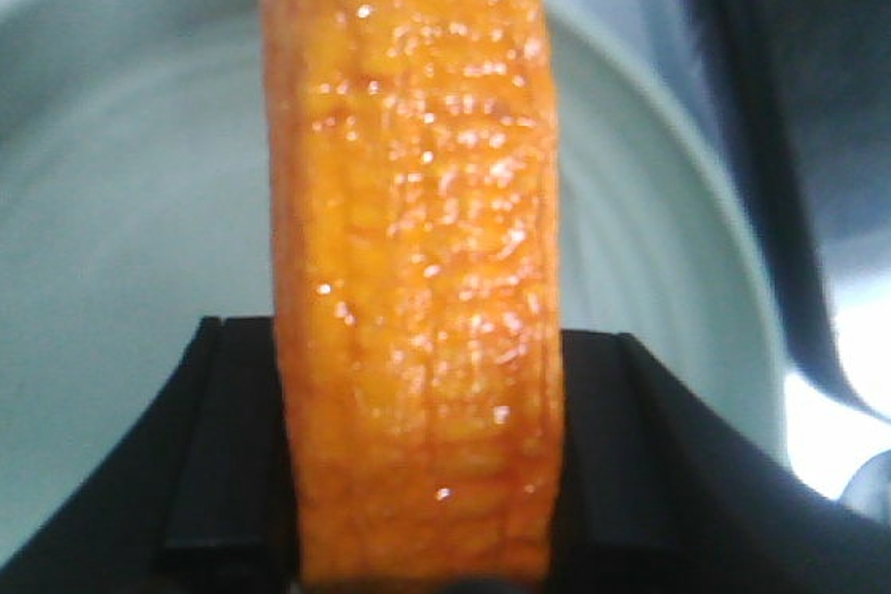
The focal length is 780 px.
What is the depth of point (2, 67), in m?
0.15
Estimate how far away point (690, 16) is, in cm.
16.7
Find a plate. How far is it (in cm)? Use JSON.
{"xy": [54, 257], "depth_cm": 16.6}
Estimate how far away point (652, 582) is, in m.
0.08
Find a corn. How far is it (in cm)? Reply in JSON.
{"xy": [412, 241], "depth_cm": 8.1}
